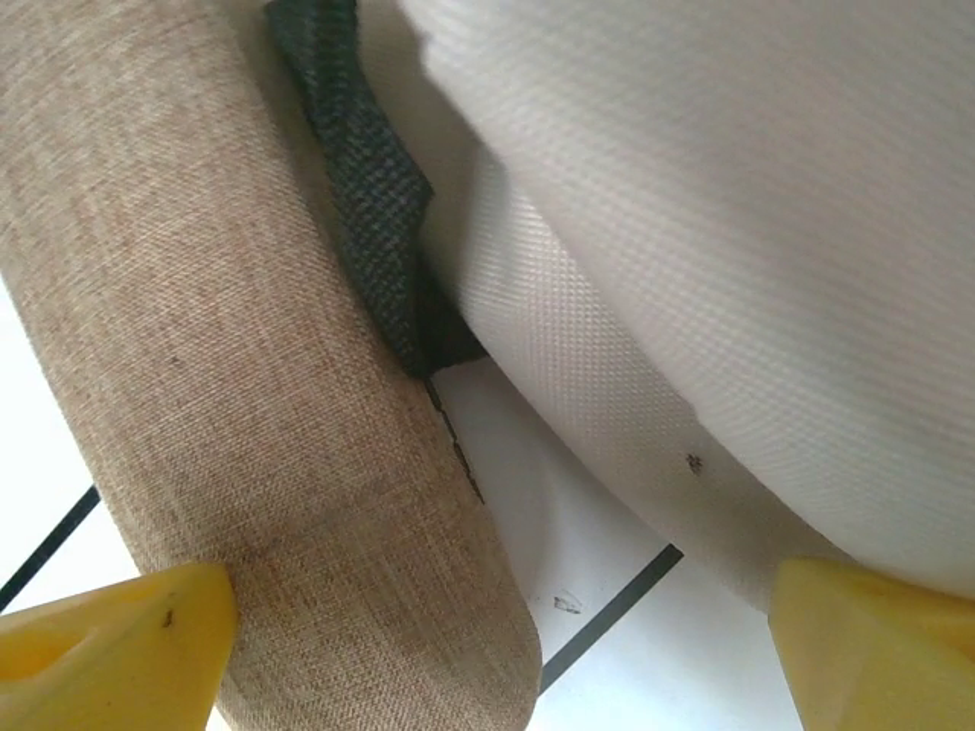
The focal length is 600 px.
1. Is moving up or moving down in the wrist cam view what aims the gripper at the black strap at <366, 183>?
Up.
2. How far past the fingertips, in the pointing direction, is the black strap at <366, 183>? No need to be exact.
2 centimetres.
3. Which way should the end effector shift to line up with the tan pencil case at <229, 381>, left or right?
Left.
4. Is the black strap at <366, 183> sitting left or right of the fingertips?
Left.
